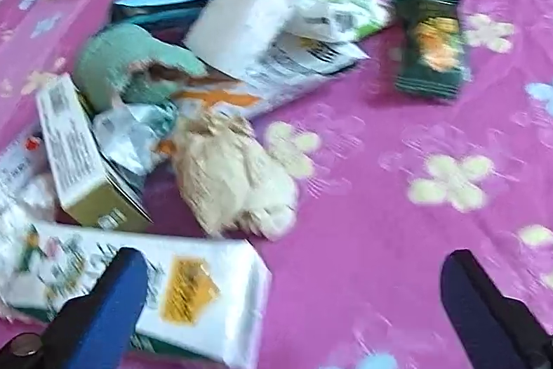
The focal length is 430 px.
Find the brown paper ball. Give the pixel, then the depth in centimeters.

(236, 180), 18 cm

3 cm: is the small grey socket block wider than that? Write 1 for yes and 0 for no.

I don't see any small grey socket block in this image.

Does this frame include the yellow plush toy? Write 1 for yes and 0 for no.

0

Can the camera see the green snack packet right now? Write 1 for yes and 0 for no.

1

